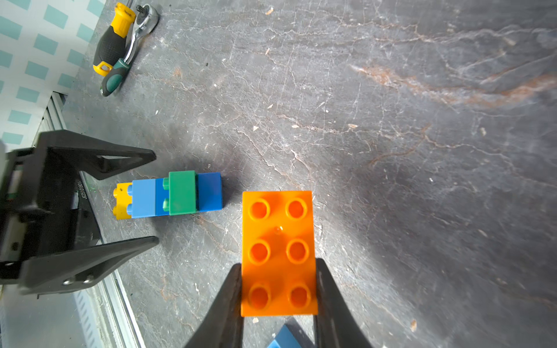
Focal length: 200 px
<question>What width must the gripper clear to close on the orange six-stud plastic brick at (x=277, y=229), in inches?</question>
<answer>Maybe 1.3 in.</answer>
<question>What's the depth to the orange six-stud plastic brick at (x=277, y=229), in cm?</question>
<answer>Roughly 8.7 cm.</answer>
